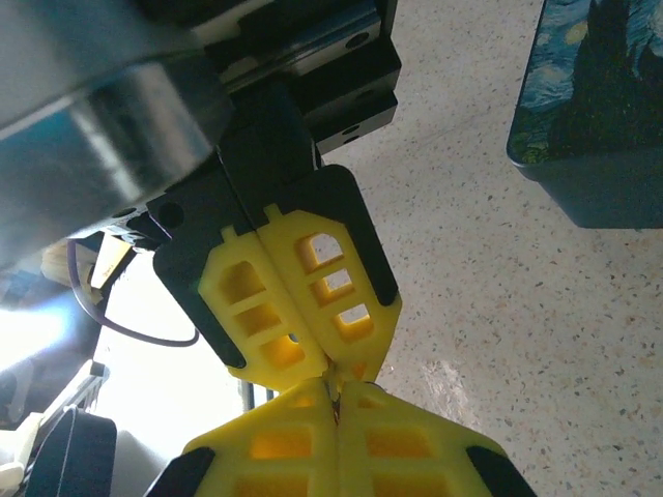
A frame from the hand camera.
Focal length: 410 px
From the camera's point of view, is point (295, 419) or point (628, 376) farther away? point (628, 376)
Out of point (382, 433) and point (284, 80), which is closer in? point (382, 433)
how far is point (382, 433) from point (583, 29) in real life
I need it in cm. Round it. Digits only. 20
